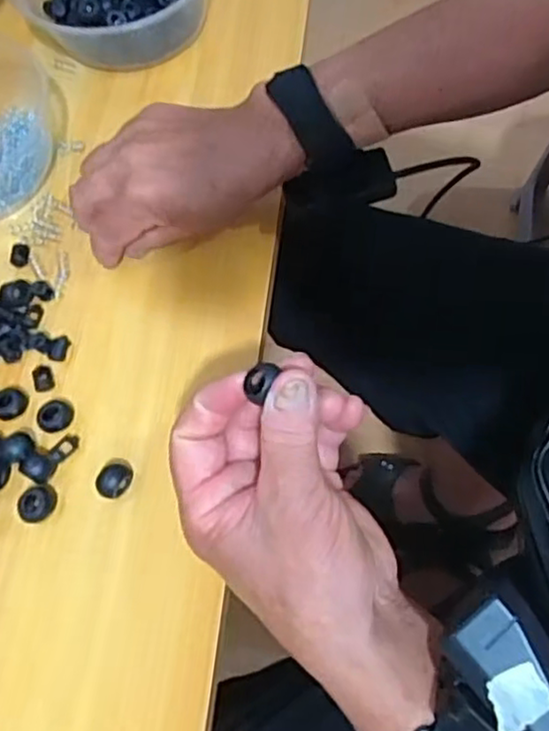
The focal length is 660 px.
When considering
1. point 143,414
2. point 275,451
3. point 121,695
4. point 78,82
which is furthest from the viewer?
point 78,82

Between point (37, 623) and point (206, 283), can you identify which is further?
point (206, 283)

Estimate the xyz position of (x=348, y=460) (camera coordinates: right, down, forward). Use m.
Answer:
(0.102, 0.111, 0.865)

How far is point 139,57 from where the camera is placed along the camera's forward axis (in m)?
0.481

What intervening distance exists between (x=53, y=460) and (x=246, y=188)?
180mm

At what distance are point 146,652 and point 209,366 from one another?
145 millimetres

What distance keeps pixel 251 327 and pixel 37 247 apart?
15.0 cm

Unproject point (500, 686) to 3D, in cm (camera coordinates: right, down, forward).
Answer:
(8.5, 11.5, 25.1)

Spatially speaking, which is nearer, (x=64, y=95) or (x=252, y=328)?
(x=252, y=328)

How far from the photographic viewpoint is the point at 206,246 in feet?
1.400

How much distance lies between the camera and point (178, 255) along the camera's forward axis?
1.405 feet

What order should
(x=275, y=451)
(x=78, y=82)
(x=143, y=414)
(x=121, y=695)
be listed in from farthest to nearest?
(x=78, y=82) → (x=143, y=414) → (x=121, y=695) → (x=275, y=451)

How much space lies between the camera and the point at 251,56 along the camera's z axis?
538mm

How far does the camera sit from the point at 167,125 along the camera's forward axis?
0.366 m

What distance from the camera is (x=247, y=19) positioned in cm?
52.9

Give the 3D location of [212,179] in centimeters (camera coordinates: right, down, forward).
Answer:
(-3.1, -10.4, 35.7)

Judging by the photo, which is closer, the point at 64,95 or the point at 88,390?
the point at 88,390

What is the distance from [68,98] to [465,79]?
1.009 ft

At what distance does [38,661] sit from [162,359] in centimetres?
15.8

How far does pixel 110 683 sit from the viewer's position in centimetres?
35.5

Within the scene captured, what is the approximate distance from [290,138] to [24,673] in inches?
11.68

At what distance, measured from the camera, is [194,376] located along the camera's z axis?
0.401 meters

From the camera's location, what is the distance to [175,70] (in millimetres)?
492
